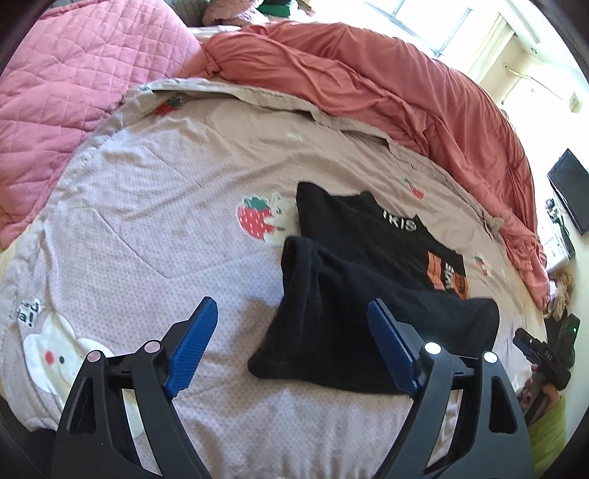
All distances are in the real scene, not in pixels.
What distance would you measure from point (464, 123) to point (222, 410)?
952mm

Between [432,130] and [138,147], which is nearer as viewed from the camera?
[138,147]

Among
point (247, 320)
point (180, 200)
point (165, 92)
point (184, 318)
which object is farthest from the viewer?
point (165, 92)

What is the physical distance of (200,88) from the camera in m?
0.322

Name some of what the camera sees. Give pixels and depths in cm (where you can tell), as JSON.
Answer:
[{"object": "bed", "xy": [166, 206], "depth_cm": 23.9}, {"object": "black t-shirt", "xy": [368, 265]}]

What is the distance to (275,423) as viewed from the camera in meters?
0.154

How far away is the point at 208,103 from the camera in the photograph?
349mm

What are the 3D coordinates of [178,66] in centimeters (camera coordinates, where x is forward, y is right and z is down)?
(37.0, -27.6, -42.4)

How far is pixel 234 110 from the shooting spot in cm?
37.6

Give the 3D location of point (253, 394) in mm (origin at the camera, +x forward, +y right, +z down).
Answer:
(164, -34, 133)

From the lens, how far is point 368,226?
31.1cm

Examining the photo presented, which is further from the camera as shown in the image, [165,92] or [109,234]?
[165,92]

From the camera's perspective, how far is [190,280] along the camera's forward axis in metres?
0.205

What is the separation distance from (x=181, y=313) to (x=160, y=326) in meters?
0.024

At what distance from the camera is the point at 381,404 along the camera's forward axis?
0.193 meters

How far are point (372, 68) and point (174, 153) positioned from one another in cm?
57.2

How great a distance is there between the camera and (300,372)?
6.96 inches

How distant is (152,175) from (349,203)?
0.294 metres
